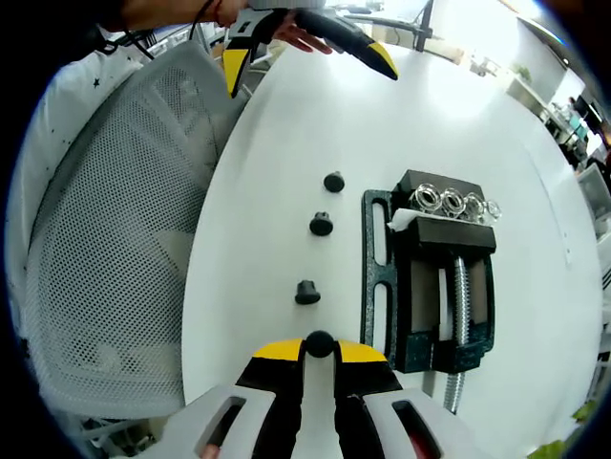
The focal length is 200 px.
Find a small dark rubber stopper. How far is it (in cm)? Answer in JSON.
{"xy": [306, 295], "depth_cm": 13.8}
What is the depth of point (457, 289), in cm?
11.3
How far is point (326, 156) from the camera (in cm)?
19.6
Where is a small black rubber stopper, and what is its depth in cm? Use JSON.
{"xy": [319, 341], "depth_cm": 11.6}
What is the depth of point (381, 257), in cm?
15.8
